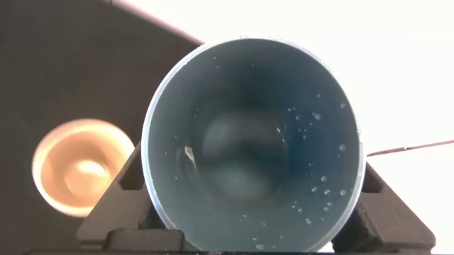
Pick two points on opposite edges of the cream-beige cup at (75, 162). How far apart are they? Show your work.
Actual size ≈ 7.7 cm
Opposite edges: (48, 202), (103, 121)
Apparent size = √((103 − 48)² + (202 − 121)²) = 98 px
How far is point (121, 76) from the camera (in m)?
0.34
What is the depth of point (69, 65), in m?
0.30
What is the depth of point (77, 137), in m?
0.21
